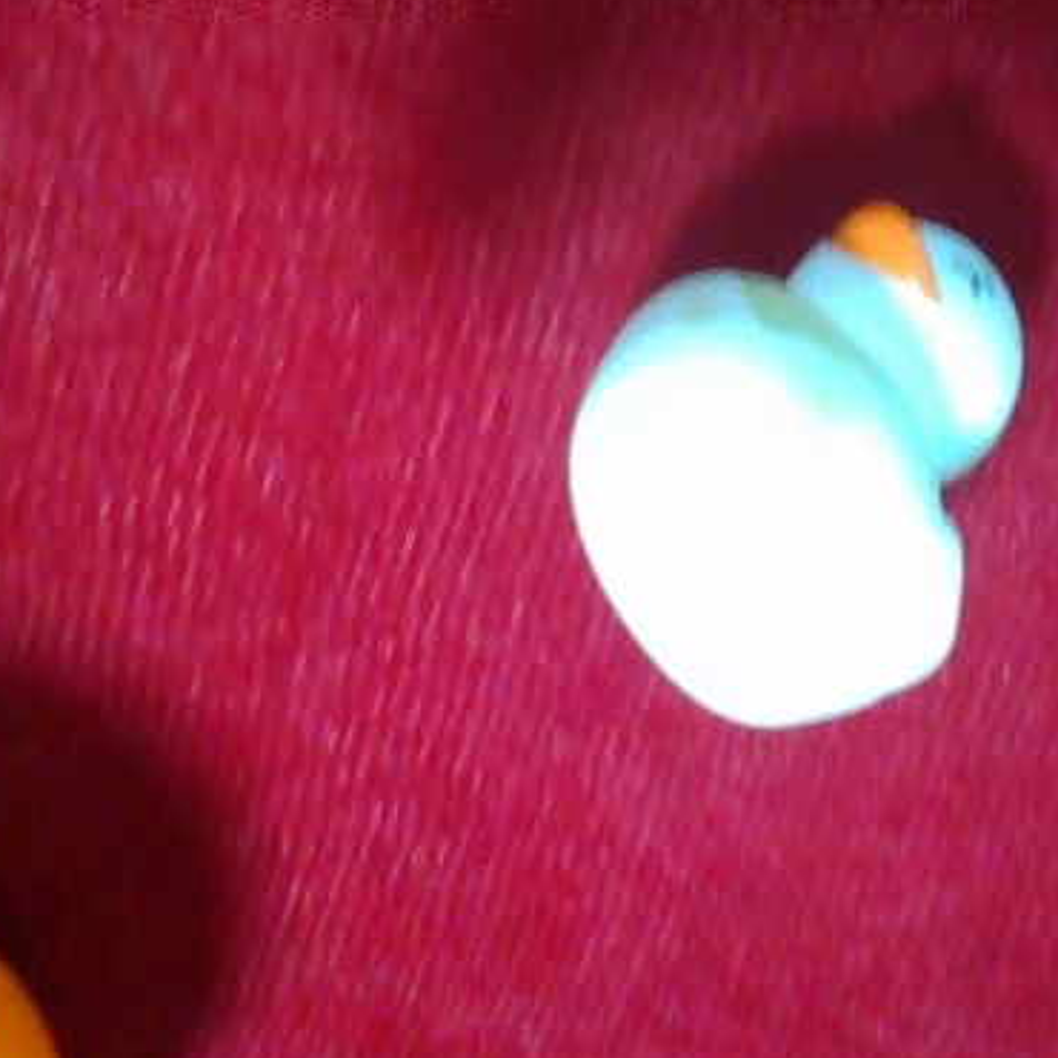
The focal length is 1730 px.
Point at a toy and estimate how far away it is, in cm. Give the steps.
Pixel: (770, 433)
Endpoints: (592, 567), (1016, 394)
Apparent span = sqrt((1016 - 592)^2 + (567 - 394)^2) = 458 px
Actual span ≈ 4.8 cm
Distance from the camera = focal length * actual span / apparent span = 1730 * 4.8 / 458 = 18.1 cm
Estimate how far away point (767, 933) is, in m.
0.23
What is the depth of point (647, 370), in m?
0.17
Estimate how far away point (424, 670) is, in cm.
21.3
